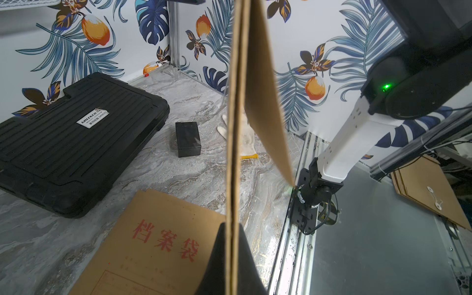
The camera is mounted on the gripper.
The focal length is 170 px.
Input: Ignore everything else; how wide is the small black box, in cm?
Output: 6.9 centimetres.
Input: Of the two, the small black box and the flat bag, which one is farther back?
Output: The small black box.
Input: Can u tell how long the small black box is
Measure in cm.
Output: 10.9 centimetres.
